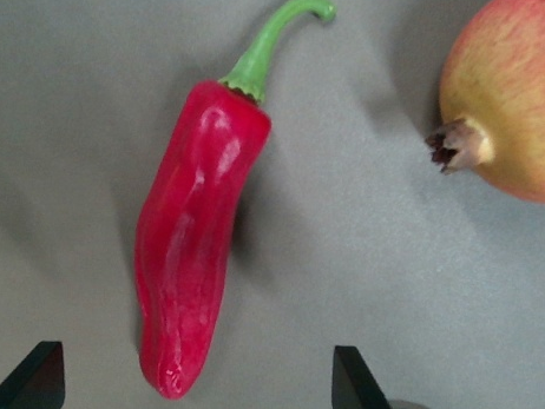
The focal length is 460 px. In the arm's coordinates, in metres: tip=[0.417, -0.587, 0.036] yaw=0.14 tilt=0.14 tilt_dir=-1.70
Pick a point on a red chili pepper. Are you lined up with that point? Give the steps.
Red chili pepper: pixel (183, 235)
Where the gripper would land: (203, 348)
Gap right in the image ≈ -0.004 m
Gap up in the image ≈ 0.050 m
Image right, in the arm's axes = (cos(yaw), sin(yaw)) = (cos(0.14), sin(0.14)) = (0.990, 0.140)
Image up, in the arm's axes = (-sin(yaw), cos(yaw)) = (-0.140, 0.990)
Move = gap right × image right + gap up × image up = -0.004 × (0.990, 0.140) + 0.050 × (-0.140, 0.990) = (-0.011, 0.049) m
New position = tip + move = (0.417, -0.587) + (-0.011, 0.049) = (0.406, -0.538) m
Length of the move = √((-0.011)² + 0.049²) = 0.050 m
Lined up (within 0.02 m)? 0.050 ≥ 0.02, so no
